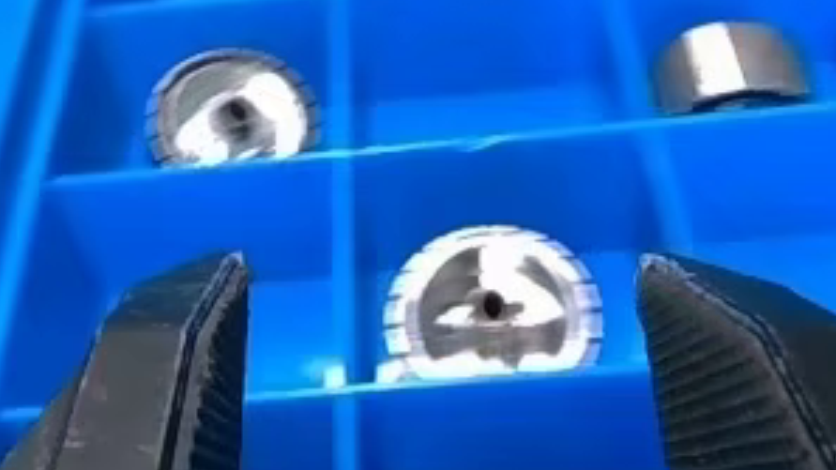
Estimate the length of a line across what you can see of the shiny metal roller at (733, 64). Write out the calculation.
True span ≈ 2.5 cm
Edges: (655, 73), (798, 58)
Span in the image = √((798 - 655)² + (73 - 58)²) = 144 px
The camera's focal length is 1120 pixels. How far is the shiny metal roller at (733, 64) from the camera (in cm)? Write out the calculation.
Distance from the camera = focal length × true span / span in the image = 1120 × 2.5 / 144 = 19.4 cm
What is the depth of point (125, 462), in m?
0.069
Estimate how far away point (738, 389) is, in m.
0.081
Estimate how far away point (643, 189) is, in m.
0.190
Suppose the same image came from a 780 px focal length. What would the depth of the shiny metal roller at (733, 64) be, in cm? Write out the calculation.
Distance from the camera = focal length × true span / span in the image = 780 × 2.5 / 144 = 13.5 cm
